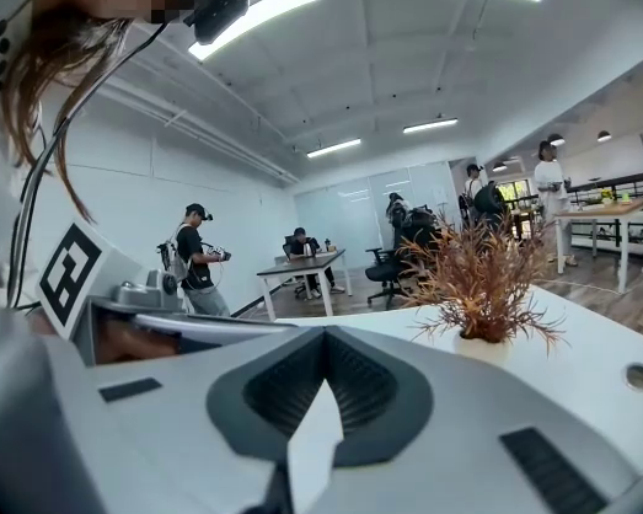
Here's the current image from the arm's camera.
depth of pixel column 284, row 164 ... 453 cm
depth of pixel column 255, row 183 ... 373 cm
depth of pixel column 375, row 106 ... 318 cm
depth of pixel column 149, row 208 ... 170 cm
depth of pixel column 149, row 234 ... 170 cm
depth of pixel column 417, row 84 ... 257 cm
